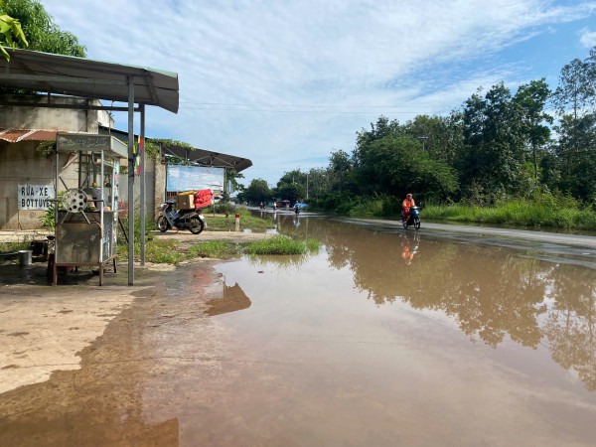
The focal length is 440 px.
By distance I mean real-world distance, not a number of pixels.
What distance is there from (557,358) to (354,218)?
102ft

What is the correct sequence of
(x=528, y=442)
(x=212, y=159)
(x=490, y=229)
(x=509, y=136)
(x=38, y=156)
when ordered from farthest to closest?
(x=509, y=136), (x=212, y=159), (x=490, y=229), (x=38, y=156), (x=528, y=442)

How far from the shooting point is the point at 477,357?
4.04 meters

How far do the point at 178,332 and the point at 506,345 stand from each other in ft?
10.9

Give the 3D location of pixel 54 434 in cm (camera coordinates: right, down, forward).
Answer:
(-145, 126, 263)

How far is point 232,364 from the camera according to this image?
12.3 ft

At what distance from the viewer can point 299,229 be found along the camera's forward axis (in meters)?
22.0

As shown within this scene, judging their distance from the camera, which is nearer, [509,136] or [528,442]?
[528,442]

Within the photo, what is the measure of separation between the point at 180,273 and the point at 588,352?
6.30 meters

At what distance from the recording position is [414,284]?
291 inches

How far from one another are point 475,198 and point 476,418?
1211 inches

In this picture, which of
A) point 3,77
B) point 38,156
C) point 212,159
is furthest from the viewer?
point 212,159

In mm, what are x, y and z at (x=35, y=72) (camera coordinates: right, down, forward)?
(-4373, -2521, 7355)

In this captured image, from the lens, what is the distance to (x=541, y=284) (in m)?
7.32

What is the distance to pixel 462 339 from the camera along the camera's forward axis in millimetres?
4570

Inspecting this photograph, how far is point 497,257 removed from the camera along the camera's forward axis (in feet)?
33.9

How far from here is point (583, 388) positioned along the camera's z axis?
3404 mm

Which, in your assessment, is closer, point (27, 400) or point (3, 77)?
point (27, 400)

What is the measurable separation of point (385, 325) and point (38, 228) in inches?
498

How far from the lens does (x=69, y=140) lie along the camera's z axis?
6613 mm

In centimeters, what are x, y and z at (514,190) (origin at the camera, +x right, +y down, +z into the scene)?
(1610, -248, 3294)

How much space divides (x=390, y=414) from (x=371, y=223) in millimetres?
23777

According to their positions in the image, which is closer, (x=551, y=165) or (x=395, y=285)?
(x=395, y=285)
